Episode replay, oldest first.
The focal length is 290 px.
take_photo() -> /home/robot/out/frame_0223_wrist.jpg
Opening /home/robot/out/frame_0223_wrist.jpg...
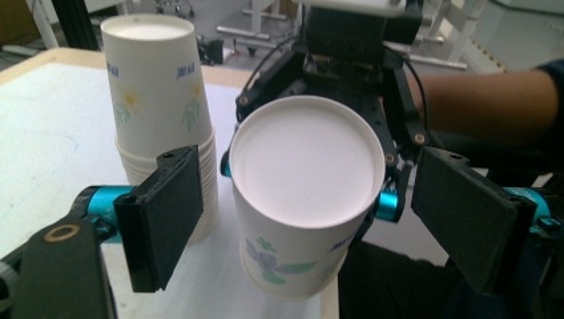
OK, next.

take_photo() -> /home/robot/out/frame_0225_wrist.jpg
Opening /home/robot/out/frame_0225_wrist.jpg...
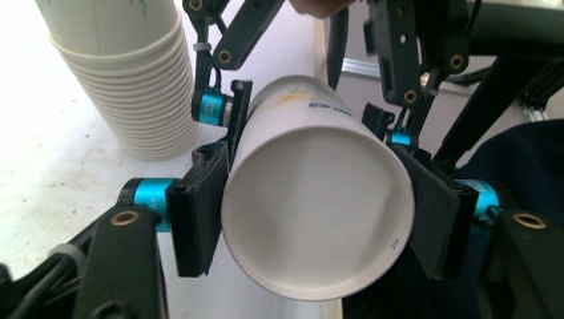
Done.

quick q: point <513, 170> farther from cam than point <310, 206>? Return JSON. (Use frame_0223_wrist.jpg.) {"result": true}
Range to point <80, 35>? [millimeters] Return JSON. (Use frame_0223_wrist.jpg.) {"result_mm": 1139}
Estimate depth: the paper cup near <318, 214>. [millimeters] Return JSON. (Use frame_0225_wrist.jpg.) {"result_mm": 83}
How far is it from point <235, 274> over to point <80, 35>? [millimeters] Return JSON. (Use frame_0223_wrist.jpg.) {"result_mm": 1312}
